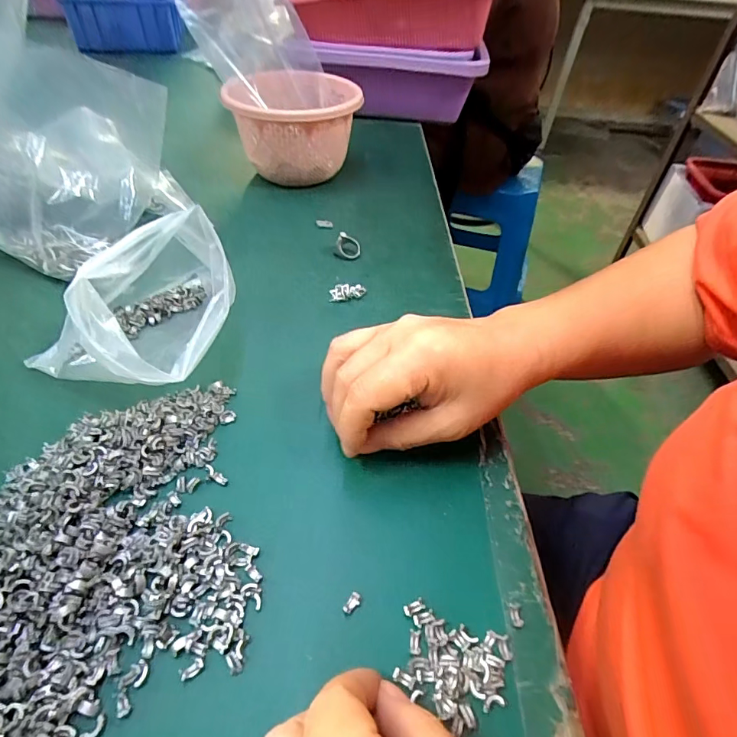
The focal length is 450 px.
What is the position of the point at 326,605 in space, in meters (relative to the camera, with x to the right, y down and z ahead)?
(-0.020, 0.114, 0.217)

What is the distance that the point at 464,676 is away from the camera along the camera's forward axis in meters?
0.196

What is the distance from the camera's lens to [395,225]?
0.478 metres

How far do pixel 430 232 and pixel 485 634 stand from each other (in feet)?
1.211

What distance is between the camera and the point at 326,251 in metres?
0.432

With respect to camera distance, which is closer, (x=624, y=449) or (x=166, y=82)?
(x=166, y=82)

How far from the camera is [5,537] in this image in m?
0.218

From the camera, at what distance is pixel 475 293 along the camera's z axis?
53.49 inches

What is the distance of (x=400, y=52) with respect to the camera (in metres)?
0.575

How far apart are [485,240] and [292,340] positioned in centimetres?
133.5

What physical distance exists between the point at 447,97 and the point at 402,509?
1.969 ft

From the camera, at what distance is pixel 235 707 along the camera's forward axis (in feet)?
0.618

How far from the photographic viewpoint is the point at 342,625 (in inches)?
8.31

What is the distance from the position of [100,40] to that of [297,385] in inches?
38.41

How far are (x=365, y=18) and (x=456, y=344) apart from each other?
1.982 feet

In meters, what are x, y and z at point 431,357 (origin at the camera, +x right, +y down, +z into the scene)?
(0.031, -0.006, 0.225)

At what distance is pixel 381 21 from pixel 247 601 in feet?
2.356

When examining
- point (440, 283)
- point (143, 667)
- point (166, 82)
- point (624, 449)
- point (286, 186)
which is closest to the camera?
point (143, 667)

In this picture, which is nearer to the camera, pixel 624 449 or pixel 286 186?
pixel 286 186

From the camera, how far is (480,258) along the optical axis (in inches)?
62.08

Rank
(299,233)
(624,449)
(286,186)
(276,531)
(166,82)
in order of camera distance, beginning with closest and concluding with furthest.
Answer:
(276,531)
(299,233)
(286,186)
(166,82)
(624,449)

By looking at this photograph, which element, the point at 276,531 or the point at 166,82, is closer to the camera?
the point at 276,531

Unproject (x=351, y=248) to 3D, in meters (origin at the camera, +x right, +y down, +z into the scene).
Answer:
(-0.017, -0.116, 0.435)
